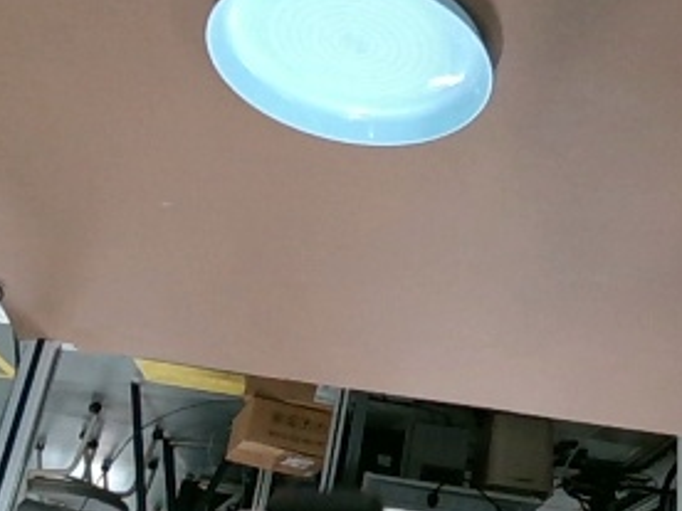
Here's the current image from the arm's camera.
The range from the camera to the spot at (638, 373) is 107 cm.
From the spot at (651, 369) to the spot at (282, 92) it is 59 cm.
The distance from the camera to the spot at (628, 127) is 65 cm.
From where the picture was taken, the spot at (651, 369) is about 105 cm away.
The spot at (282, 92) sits 68 cm from the camera.
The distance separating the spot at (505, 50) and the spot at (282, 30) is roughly 14 cm.
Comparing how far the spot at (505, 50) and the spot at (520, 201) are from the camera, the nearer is the spot at (505, 50).
